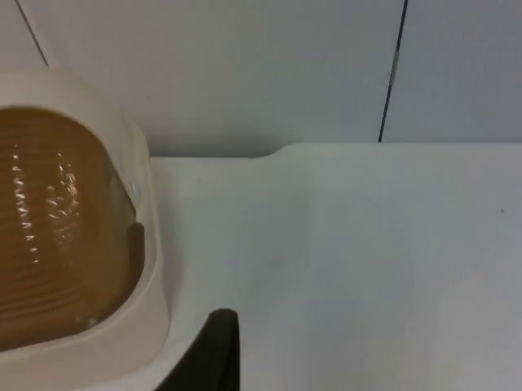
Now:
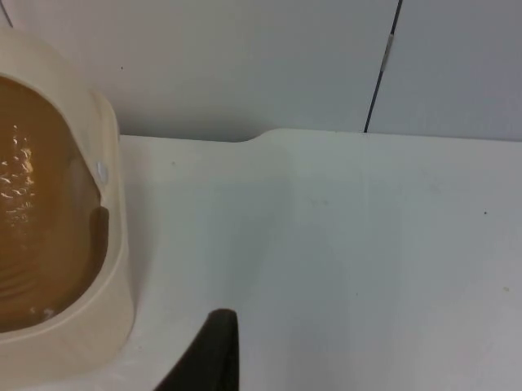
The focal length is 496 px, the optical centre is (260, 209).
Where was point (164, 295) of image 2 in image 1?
[195, 304]
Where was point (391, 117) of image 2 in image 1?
[403, 127]
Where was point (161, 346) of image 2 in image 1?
hidden
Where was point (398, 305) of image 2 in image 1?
[418, 305]
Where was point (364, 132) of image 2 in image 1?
[379, 142]
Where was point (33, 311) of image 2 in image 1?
[78, 320]
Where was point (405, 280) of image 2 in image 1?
[424, 282]
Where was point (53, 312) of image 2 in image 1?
[96, 321]
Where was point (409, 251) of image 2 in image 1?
[426, 254]
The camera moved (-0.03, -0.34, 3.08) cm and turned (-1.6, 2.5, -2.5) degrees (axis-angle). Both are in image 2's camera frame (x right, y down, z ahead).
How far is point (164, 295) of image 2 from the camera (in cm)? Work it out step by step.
In image 1: (195, 304)
Lens distortion: small
Without the rotation = (195, 304) rotated by (1.6, -2.5, 2.5) degrees = (169, 287)
Parallax in y = 287 - 295 = -8 px, too small to triangulate
Estimated depth ~ 49.6 cm
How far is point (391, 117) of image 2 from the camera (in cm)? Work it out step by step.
In image 1: (403, 127)
Lens distortion: small
Without the rotation = (403, 127) rotated by (1.6, -2.5, 2.5) degrees = (384, 120)
Parallax in x = 384 - 391 = -7 px, too small to triangulate
Estimated depth ~ 59.8 cm
